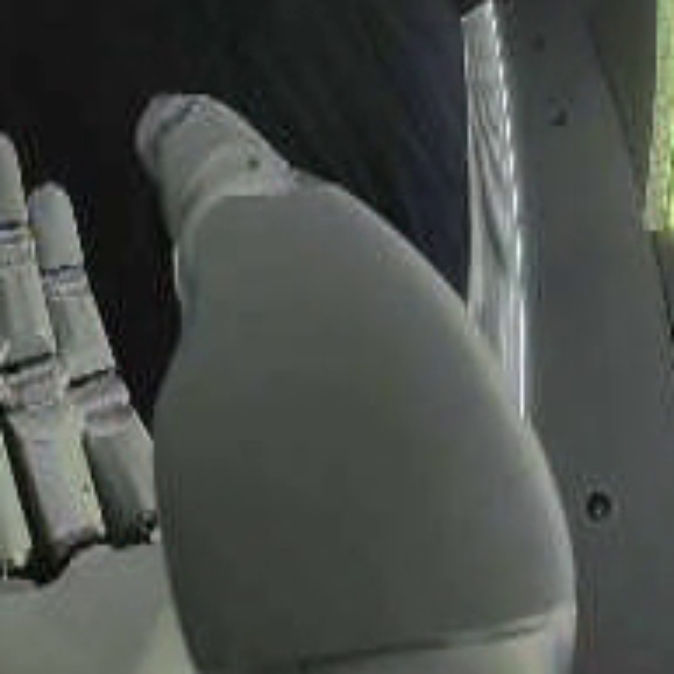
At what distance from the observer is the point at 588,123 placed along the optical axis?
2.12 meters

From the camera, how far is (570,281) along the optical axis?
1.96m

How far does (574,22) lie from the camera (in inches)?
92.13

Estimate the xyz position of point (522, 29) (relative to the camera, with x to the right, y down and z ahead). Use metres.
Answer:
(1.219, -1.438, 2.610)

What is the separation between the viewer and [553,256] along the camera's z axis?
6.755ft

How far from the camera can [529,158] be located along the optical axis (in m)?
2.31

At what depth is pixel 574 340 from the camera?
6.134ft

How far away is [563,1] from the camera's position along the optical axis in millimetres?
2431

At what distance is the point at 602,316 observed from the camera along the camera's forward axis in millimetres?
1821

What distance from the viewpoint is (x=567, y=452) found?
5.692 feet
